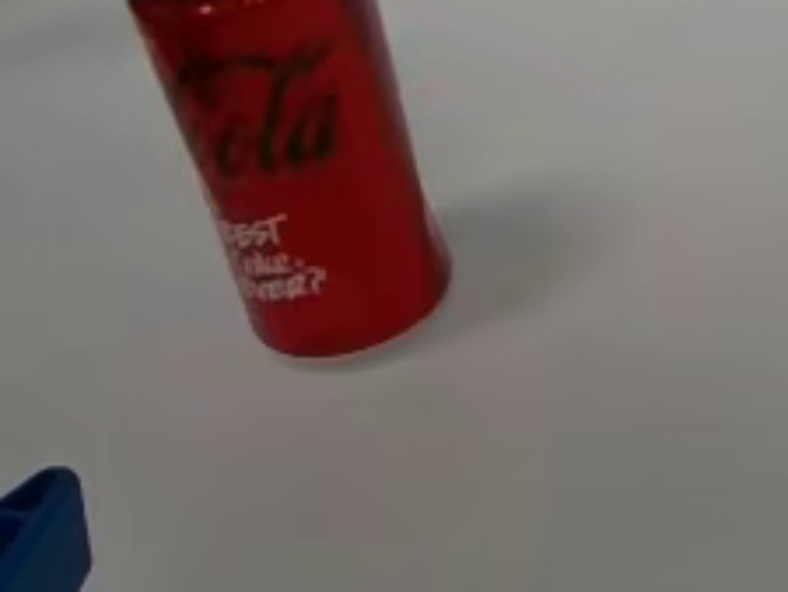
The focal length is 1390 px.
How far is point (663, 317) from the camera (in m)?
0.324
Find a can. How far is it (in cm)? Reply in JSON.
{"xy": [288, 127], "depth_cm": 29.4}
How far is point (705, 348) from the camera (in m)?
0.312
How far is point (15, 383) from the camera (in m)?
0.346
